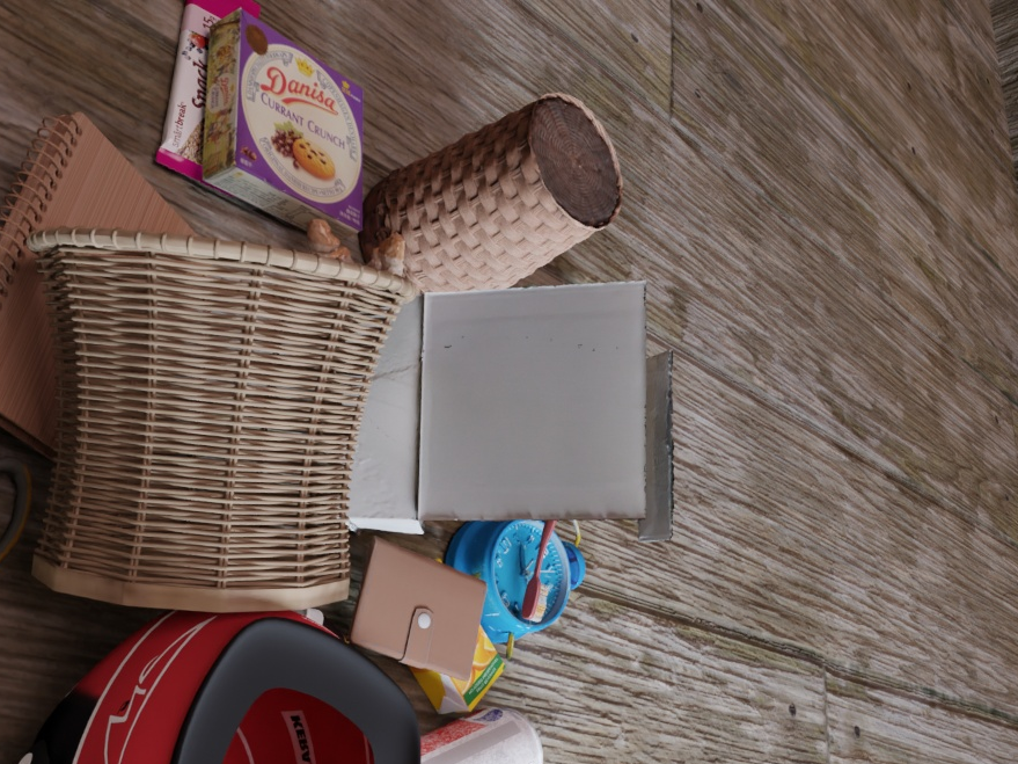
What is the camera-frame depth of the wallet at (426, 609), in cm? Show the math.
Edge pixels: (360, 592), (480, 625)
Physical size parallel to the image plane ≈ 9.9 cm
Apparent size = √((480 − 360)² + (625 − 592)²) = 124 px
Focal length ≈ 1060 px
Distance from the camera = focal length × physical size / apparent size = 1060 × 9.9 / 124 = 84.6 cm
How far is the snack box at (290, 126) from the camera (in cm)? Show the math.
Edge pixels: (219, 21), (356, 233)
Physical size parallel to the image plane ≈ 21.2 cm
Apparent size = √((356 − 219)² + (233 − 21)²) = 252 px
Distance from the camera = focal length × physical size / apparent size = 1060 × 21.2 / 252 = 89.2 cm
